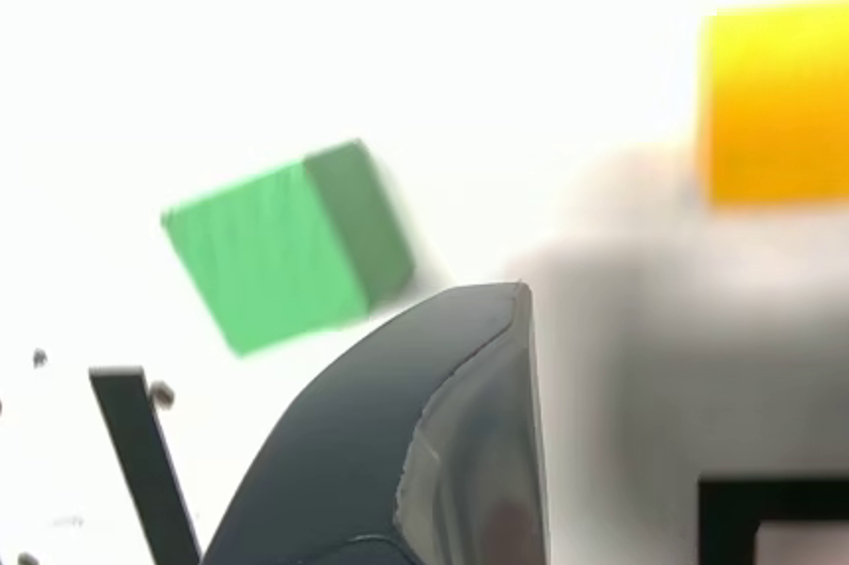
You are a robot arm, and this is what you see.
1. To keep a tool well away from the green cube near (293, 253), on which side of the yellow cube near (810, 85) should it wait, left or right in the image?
right
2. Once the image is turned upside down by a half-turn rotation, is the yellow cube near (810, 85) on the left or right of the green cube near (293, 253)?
left
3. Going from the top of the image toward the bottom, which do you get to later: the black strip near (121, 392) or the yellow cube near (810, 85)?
the black strip
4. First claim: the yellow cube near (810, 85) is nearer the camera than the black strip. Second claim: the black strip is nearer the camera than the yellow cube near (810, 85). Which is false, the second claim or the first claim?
the second claim
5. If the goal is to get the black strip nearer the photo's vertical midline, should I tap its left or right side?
left
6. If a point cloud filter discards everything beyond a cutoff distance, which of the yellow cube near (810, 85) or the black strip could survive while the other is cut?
the yellow cube
